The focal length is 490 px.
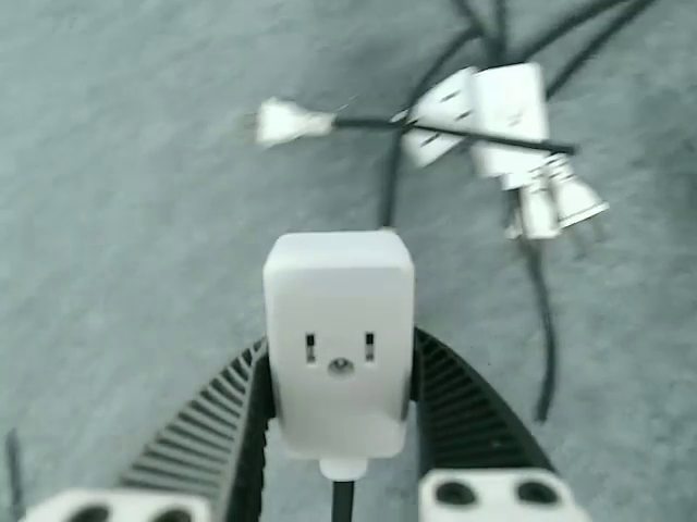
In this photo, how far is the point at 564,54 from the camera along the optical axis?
10.81 inches

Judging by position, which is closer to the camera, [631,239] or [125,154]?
[631,239]

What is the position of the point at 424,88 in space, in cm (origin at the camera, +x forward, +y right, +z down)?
(28.2, 4.5, -9.9)

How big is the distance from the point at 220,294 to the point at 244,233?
0.126 feet

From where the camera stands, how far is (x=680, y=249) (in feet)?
0.873

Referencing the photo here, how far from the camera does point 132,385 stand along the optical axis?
28.9cm

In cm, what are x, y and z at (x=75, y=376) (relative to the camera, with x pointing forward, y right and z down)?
(29.2, -16.0, 6.8)

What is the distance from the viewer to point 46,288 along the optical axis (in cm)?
29.6

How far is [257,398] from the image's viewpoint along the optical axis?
0.338ft

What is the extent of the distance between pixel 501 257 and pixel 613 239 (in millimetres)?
60

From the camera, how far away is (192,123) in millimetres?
293

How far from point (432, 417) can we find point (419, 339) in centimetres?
2.9

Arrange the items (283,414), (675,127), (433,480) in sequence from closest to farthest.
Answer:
(433,480) < (283,414) < (675,127)

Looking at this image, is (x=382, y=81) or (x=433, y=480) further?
(x=382, y=81)

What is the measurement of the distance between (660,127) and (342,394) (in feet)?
0.840

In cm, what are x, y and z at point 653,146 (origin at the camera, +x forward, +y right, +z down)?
(26.9, 16.8, -6.3)

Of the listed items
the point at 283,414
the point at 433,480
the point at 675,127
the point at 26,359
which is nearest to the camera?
the point at 433,480

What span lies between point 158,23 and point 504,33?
20.4 centimetres

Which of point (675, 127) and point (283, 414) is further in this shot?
point (675, 127)

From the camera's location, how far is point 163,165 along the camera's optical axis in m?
0.293

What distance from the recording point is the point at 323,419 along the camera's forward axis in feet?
0.369

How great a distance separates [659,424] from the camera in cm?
26.3

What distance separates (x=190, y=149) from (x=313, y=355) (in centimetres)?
22.2
